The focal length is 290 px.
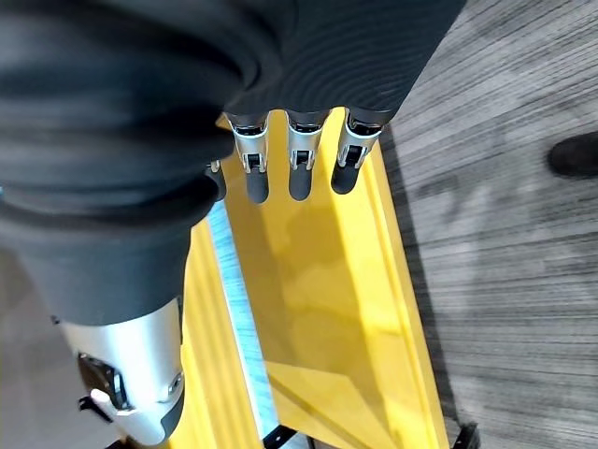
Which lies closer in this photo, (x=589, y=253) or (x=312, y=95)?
(x=312, y=95)

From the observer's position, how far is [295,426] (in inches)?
32.42

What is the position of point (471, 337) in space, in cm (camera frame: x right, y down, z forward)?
(39.6, 20.9, 62.4)

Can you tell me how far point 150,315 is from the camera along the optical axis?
7.0 centimetres

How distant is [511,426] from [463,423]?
9.7cm

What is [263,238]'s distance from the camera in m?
0.78

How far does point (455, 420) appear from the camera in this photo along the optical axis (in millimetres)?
681

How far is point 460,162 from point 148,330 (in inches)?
25.80

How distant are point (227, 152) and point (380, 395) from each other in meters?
0.62

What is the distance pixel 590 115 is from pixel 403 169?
0.30 m

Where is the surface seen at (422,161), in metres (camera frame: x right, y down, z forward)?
(0.294, -0.165, 0.627)

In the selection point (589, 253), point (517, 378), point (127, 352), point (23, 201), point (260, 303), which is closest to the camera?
point (23, 201)

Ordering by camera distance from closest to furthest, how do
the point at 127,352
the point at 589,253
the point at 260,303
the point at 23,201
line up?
the point at 23,201 < the point at 127,352 < the point at 589,253 < the point at 260,303

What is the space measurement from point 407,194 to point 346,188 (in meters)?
0.55

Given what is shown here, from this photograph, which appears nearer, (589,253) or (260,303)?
(589,253)

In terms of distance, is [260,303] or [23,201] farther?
[260,303]

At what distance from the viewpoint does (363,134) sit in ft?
0.42

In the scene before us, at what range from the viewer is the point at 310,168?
0.17 m

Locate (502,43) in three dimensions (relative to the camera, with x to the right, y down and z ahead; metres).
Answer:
(0.371, -0.333, 0.497)

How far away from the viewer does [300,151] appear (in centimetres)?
15.5

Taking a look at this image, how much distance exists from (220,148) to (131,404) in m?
0.07

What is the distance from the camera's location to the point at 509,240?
546 mm

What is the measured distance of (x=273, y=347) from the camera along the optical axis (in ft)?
2.76
